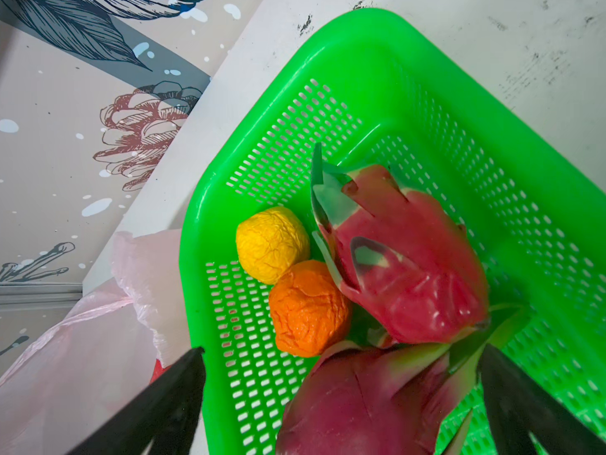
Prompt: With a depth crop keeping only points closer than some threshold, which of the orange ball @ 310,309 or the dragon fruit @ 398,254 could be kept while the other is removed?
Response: the dragon fruit

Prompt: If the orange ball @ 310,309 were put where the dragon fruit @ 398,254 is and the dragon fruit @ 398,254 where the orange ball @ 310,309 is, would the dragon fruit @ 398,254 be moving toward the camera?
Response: no

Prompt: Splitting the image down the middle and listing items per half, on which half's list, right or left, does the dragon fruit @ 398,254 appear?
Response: right

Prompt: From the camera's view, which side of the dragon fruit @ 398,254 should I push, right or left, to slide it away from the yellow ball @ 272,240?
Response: left

